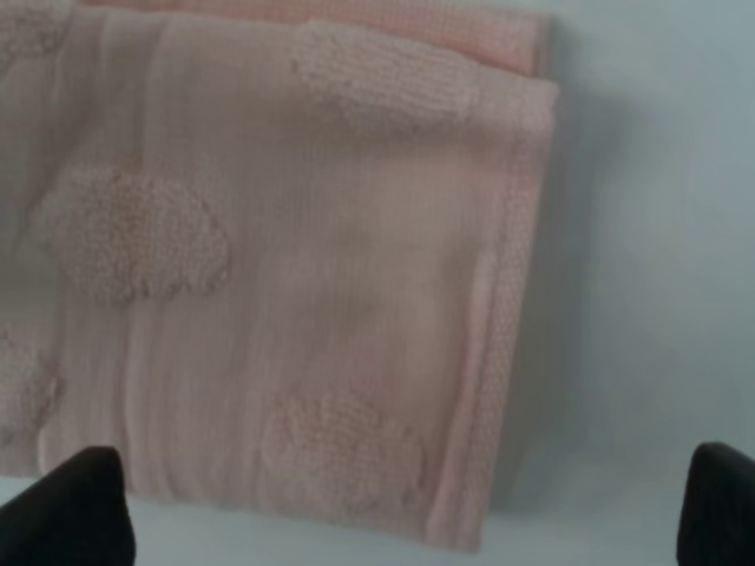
Query: how much do we translate the arm in the plane normal to the approach direction to target the pink cloth near 268,221
Use cm. Tell me briefly.
Result: 2.9 centimetres left and 2.6 centimetres up.
Query: What is the depth gap between the gripper fingertips and the pink cloth near 268,221, along the approach direction only (cm)? Tell me briefly.
Result: The pink cloth near 268,221: 5.8 centimetres.
